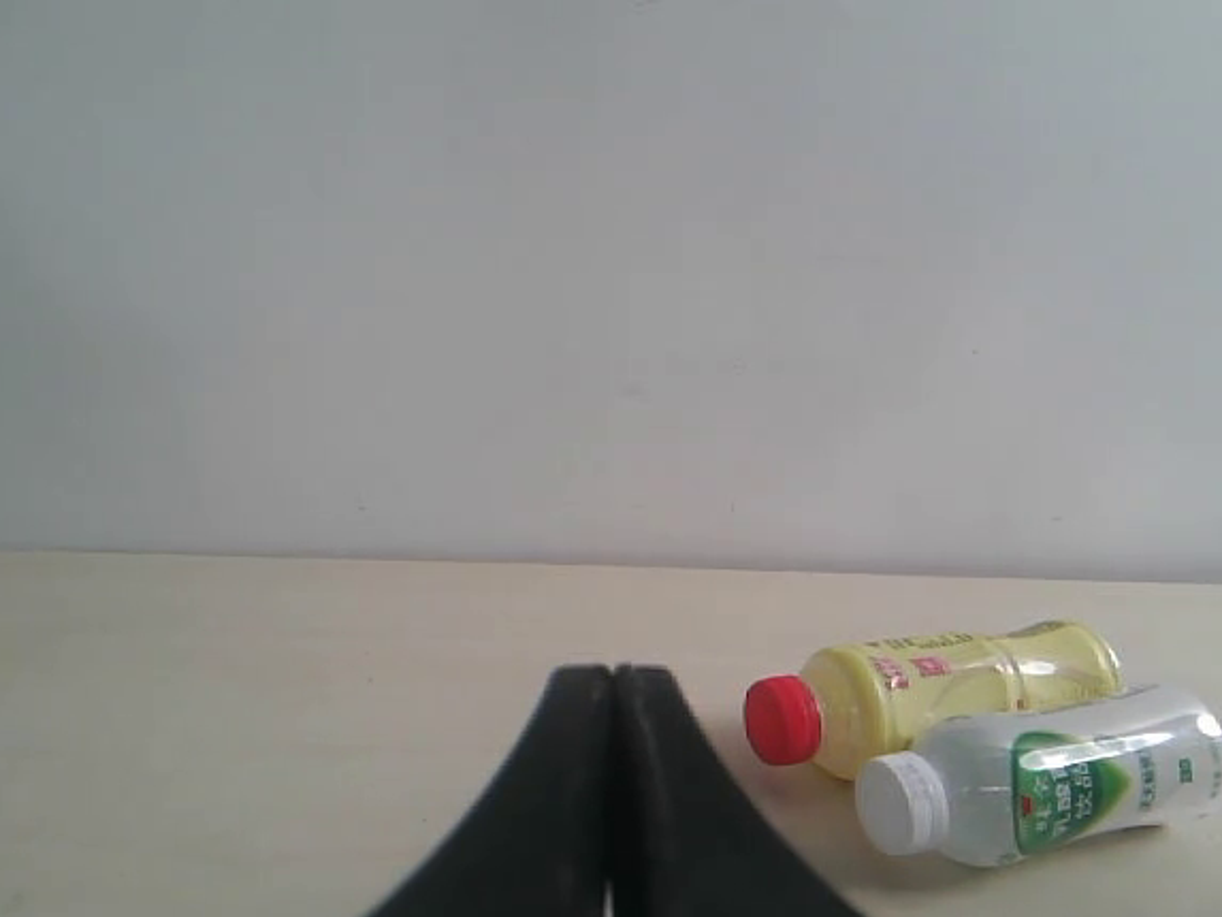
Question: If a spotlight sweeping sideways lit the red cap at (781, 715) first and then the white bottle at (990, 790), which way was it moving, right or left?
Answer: right

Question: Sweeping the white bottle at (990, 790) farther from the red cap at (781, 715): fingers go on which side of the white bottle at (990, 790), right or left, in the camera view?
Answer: left

